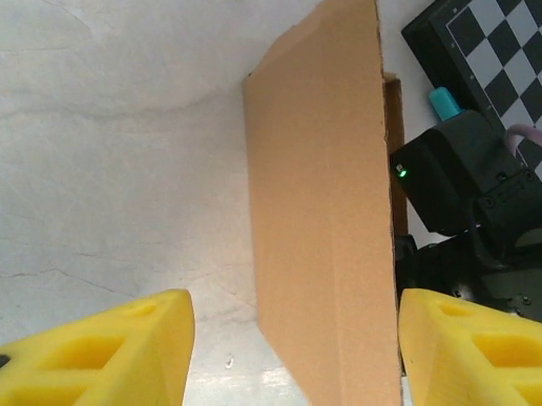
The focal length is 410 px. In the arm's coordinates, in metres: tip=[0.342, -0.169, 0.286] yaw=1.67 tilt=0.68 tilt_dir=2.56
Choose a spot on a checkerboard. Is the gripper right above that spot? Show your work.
Checkerboard: pixel (492, 43)
Spot straight below the gripper: (143, 218)
Gap right in the image ≈ 0.345 m
Gap up in the image ≈ 0.175 m
Image right, in the arm's axes = (cos(yaw), sin(yaw)) = (cos(1.67), sin(1.67)) = (-0.099, 0.995)
Image up, in the arm's axes = (-sin(yaw), cos(yaw)) = (-0.995, -0.099)
Move = gap right × image right + gap up × image up = 0.345 × (-0.099, 0.995) + 0.175 × (-0.995, -0.099) = (-0.208, 0.326) m
New position = tip + move = (0.342, -0.169) + (-0.208, 0.326) = (0.134, 0.157) m
Length of the move = √((-0.208)² + 0.326²) = 0.387 m
Lined up (within 0.02 m)? 0.387 ≥ 0.02, so no
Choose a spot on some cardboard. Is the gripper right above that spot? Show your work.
Cardboard: pixel (347, 338)
Spot straight below the gripper: (143, 218)
Gap right in the image ≈ 0.076 m
Gap up in the image ≈ -0.050 m
Image right, in the arm's axes = (cos(yaw), sin(yaw)) = (cos(1.67), sin(1.67)) = (-0.099, 0.995)
Image up, in the arm's axes = (-sin(yaw), cos(yaw)) = (-0.995, -0.099)
Move = gap right × image right + gap up × image up = 0.076 × (-0.099, 0.995) + (-0.050) × (-0.995, -0.099) = (0.042, 0.081) m
New position = tip + move = (0.342, -0.169) + (0.042, 0.081) = (0.384, -0.088) m
Length of the move = √(0.042² + 0.081²) = 0.091 m
Lined up (within 0.02 m)? 0.091 ≥ 0.02, so no
